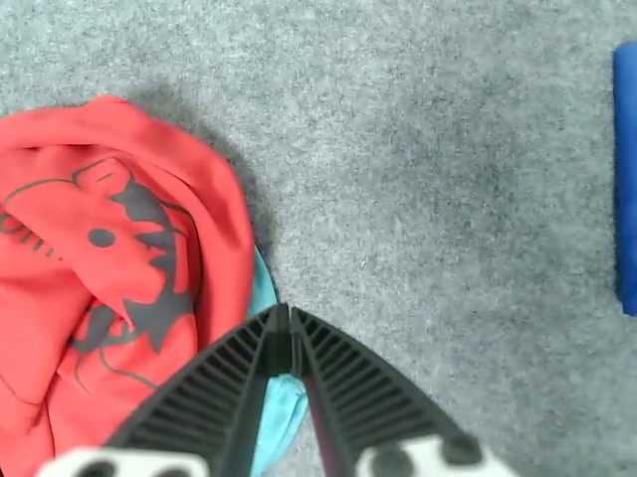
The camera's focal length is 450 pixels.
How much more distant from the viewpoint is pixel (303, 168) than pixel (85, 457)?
0.190 m

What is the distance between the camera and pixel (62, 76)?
0.275 m

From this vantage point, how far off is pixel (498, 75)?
0.254 m

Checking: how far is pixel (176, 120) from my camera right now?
0.268 m

